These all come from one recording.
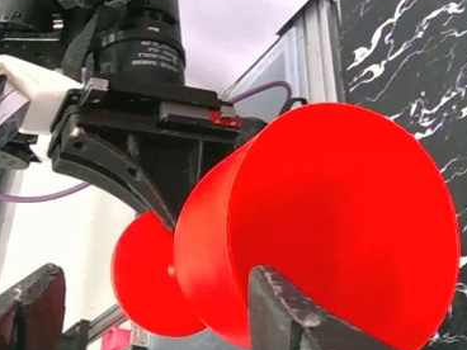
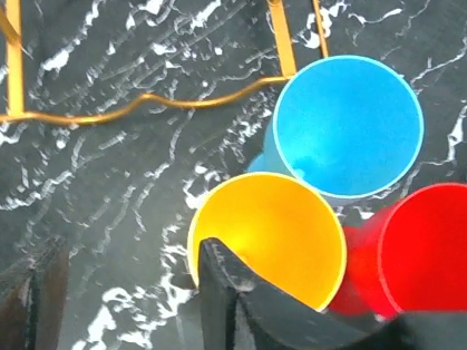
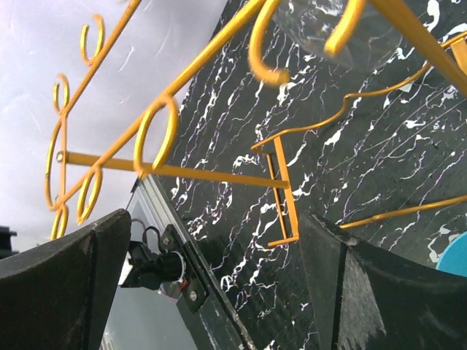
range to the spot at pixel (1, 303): 6.2 cm
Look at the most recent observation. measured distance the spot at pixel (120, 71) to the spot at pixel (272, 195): 41.2 cm
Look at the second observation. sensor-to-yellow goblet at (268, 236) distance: 33.0 cm
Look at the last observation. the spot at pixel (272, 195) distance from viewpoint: 51.8 cm
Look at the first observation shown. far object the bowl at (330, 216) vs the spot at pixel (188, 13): the spot at pixel (188, 13)
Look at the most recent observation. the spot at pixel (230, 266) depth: 57.8 cm
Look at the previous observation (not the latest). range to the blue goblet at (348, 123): 34.4 cm
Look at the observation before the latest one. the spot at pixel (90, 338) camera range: 39.5 cm
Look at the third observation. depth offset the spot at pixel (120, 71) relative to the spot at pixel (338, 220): 22.5 cm
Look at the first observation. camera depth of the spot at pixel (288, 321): 9.8 cm
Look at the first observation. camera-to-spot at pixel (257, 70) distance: 89.4 cm
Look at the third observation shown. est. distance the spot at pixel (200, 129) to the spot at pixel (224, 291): 33.2 cm
